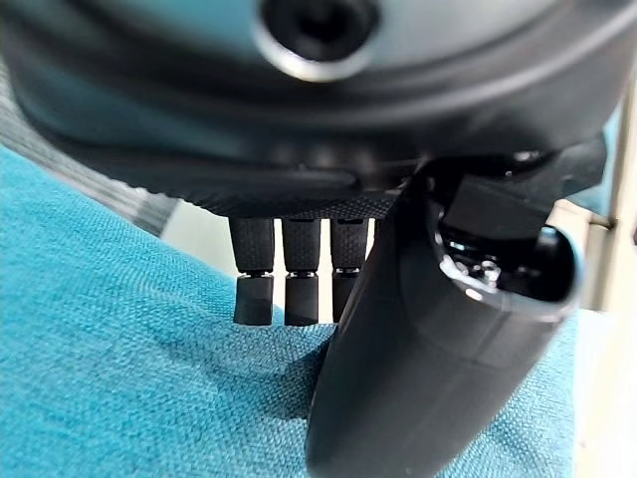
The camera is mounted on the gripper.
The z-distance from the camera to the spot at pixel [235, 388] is 0.103 m.
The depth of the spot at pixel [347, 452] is 0.090 m.
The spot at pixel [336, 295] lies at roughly 0.125 m from the camera.
